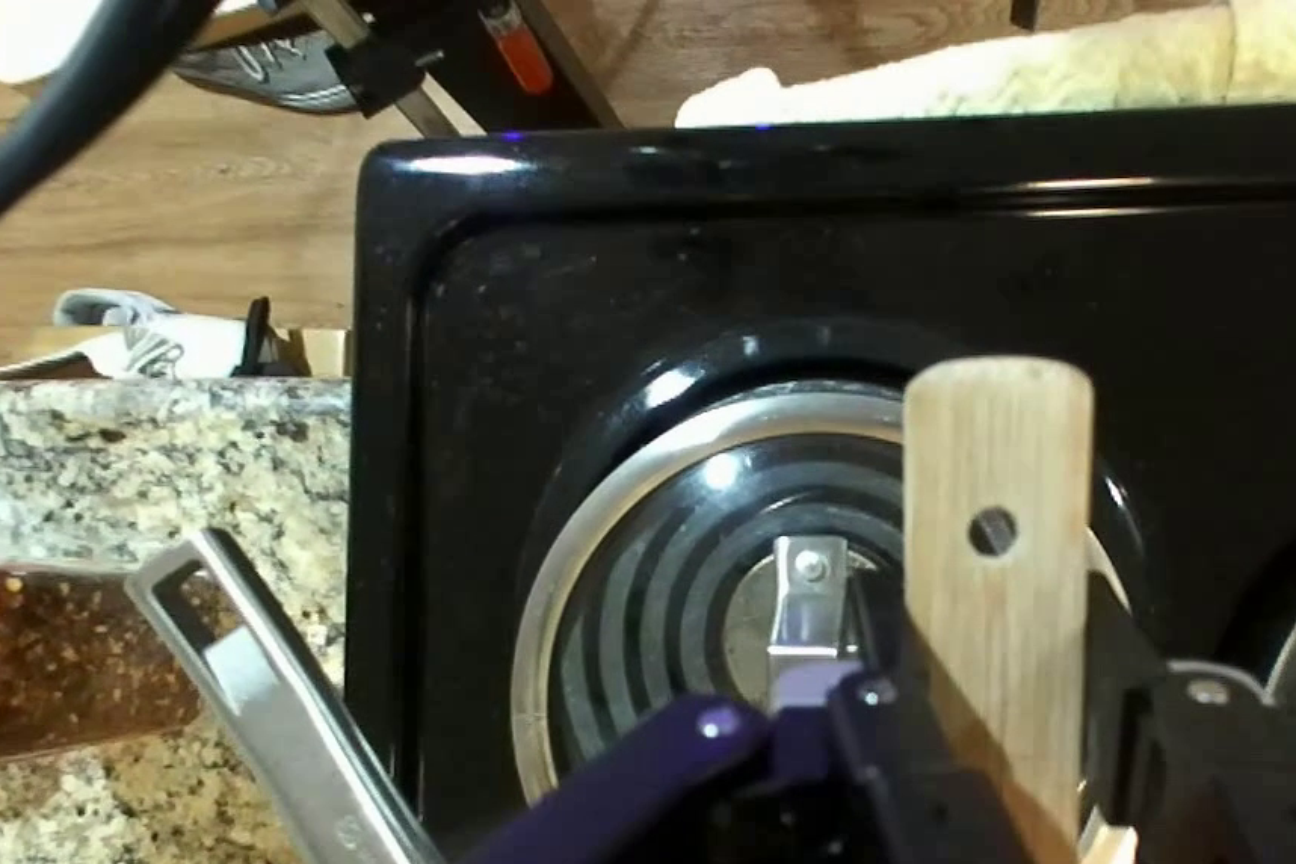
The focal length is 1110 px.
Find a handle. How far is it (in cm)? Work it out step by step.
Location: (360, 836)
Edge pixels: (245, 756), (337, 698)
Size in pixels = √((337 − 245)² + (756 − 698)²) = 109 px
Actual size ≈ 2.1 cm
Depth = focal length × actual size / size in pixels = 1110 × 2.1 / 109 = 21.4 cm
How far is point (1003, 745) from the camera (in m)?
0.153
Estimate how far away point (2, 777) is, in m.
0.410
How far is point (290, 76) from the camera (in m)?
1.255
